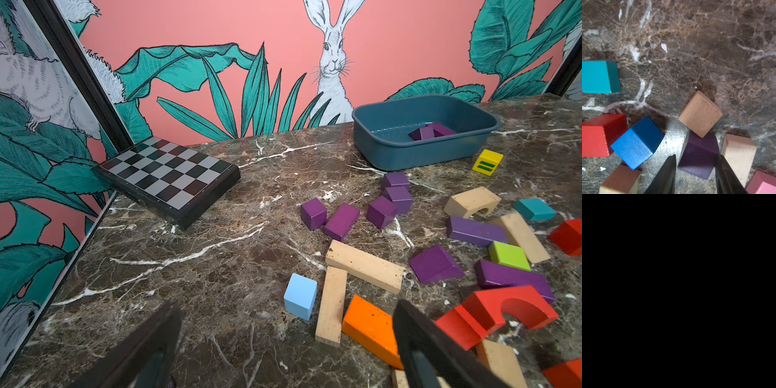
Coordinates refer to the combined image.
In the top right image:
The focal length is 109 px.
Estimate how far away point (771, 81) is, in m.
0.107
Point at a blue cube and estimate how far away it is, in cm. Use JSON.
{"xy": [637, 142], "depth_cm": 9.5}
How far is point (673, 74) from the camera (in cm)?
11.1
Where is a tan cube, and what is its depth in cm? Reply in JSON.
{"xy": [700, 114], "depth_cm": 9.8}
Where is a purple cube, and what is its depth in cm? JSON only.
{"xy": [699, 144], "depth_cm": 9.7}
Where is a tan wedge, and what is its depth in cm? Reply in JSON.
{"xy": [738, 154], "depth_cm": 10.9}
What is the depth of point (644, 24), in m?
0.104
